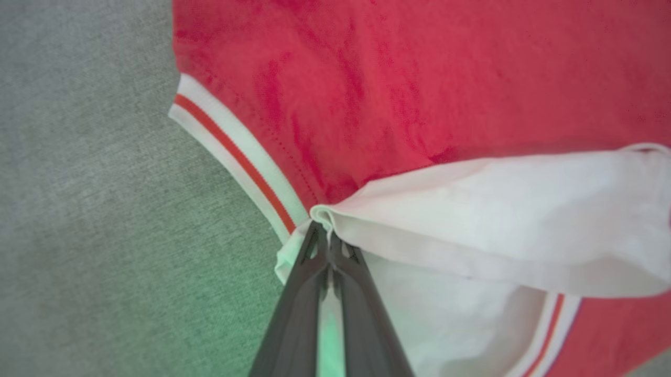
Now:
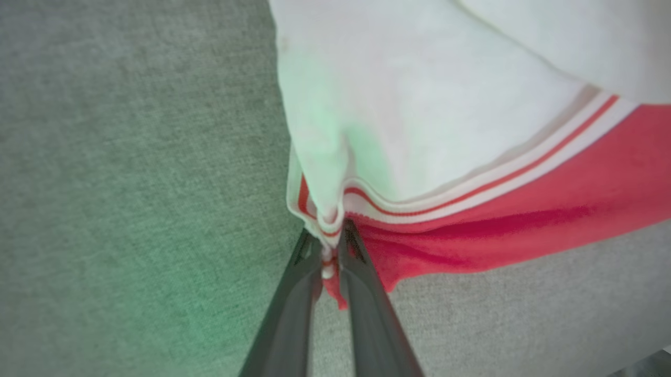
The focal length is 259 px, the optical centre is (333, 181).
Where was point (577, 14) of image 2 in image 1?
[493, 250]
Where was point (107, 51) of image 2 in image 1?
[178, 338]
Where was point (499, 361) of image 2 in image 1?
out of view
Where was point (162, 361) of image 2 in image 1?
out of view
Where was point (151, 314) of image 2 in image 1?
out of view
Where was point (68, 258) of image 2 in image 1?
out of view
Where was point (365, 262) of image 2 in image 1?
on the gripper
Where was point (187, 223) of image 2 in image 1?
out of view
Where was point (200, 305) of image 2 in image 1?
out of view
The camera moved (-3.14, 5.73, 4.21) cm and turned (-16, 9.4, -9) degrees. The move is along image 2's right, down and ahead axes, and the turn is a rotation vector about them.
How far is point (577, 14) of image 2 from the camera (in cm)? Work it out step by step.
Same point in image 1: (493, 250)
Lens distortion: too large to triangulate
Depth by eye ~ 7.4 cm
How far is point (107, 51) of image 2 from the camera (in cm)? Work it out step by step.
Same point in image 1: (178, 338)
Lens distortion: too large to triangulate
Depth by eye ~ 6.3 cm
